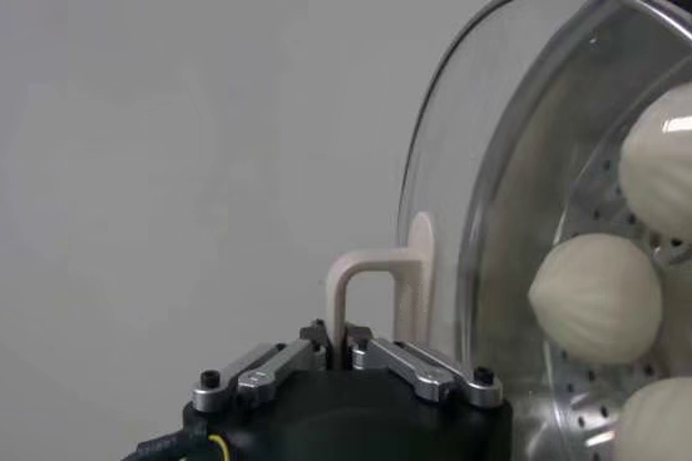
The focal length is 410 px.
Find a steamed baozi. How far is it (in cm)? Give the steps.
Position in the image: (597, 300)
Opposite edges: (572, 354), (629, 239)
Span in pixels = √((629 - 572)² + (354 - 239)²) = 128 px
Physical span ≈ 7.5 cm
Distance = focal length × physical span / span in pixels = 410 × 7.5 / 128 = 24.0 cm
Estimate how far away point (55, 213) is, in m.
0.523
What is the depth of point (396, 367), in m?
0.175
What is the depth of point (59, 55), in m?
0.506
